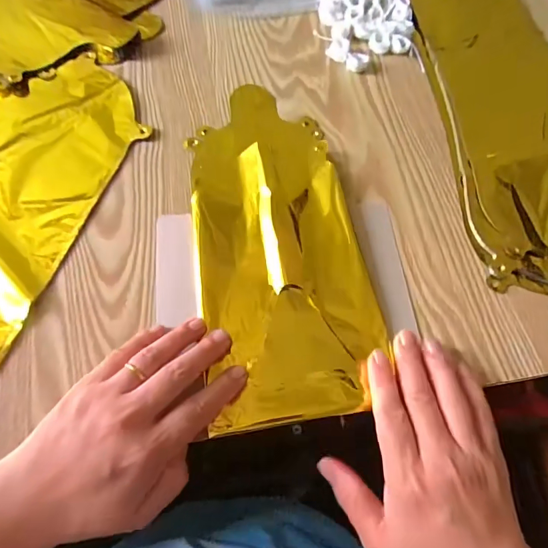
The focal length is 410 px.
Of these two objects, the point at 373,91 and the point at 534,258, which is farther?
the point at 373,91

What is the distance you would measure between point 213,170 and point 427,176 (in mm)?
189

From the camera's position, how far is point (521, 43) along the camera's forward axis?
453mm

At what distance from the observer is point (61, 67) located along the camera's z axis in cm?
39.8

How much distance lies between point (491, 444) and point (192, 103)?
366 millimetres

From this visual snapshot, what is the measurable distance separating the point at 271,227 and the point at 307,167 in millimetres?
65

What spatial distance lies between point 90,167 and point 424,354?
30.8 centimetres

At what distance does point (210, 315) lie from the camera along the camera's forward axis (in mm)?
305

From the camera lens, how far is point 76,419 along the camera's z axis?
9.33 inches

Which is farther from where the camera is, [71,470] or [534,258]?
[534,258]

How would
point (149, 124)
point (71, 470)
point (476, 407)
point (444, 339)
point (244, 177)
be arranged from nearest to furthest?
point (71, 470), point (476, 407), point (444, 339), point (244, 177), point (149, 124)

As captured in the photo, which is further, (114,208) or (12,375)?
(114,208)

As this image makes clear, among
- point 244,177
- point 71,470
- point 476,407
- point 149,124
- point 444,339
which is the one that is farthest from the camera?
point 149,124

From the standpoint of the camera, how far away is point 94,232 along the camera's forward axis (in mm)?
333

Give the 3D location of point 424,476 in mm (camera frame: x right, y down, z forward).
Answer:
(86, 116, 236)

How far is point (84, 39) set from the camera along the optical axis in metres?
0.404

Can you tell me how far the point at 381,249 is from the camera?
1.098ft

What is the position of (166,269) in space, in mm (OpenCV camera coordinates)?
(-84, -3, 319)

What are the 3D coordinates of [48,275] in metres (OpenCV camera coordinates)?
(-0.172, 0.001, 0.314)

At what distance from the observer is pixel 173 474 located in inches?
9.74

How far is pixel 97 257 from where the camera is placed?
1.061 ft

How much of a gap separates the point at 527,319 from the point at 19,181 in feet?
1.393

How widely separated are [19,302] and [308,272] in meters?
0.214
